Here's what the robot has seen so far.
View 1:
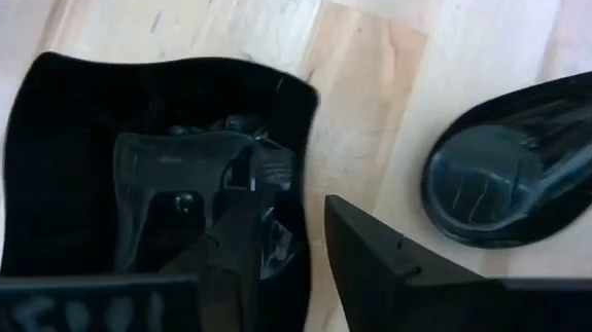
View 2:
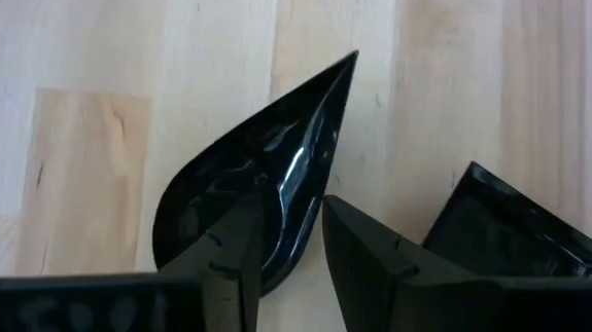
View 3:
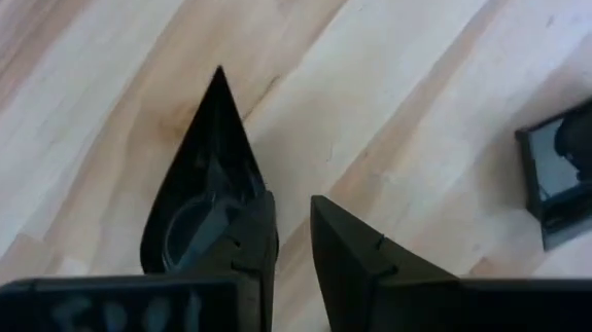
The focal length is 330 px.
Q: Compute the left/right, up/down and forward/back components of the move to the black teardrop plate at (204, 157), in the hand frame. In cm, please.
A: 3.5 centimeters left, 0.7 centimeters up and 2.7 centimeters forward
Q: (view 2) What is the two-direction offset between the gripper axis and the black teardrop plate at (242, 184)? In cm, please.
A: 1.9 centimeters left and 0.3 centimeters up
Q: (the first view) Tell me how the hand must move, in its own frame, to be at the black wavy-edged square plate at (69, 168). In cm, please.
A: 8.1 centimeters left, 0.8 centimeters up and 1.4 centimeters forward
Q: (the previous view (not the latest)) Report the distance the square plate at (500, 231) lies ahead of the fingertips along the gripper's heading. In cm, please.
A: 0.9 centimeters
